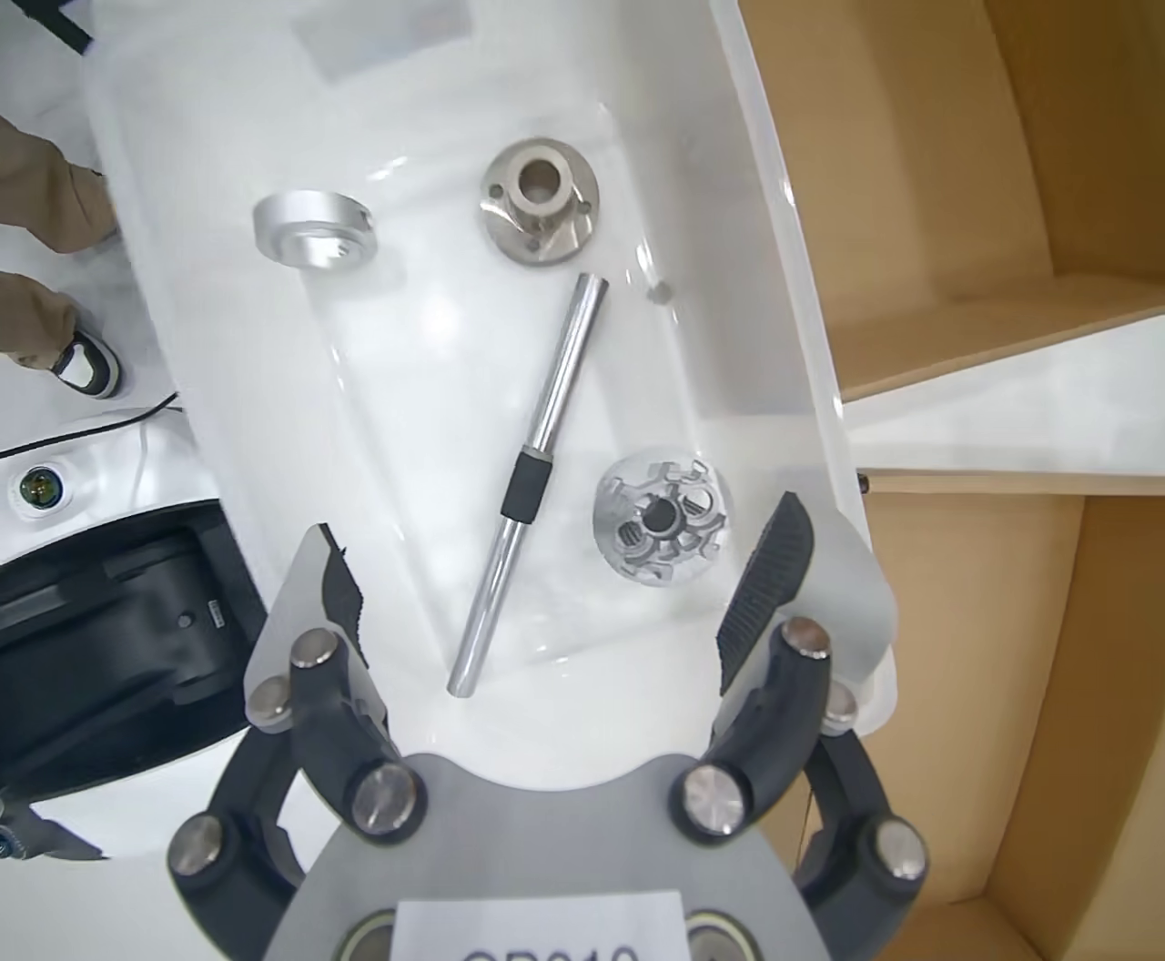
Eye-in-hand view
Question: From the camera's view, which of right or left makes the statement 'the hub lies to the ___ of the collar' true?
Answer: Right

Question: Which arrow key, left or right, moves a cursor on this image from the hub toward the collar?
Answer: Left

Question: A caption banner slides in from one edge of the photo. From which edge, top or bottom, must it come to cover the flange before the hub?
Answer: Top

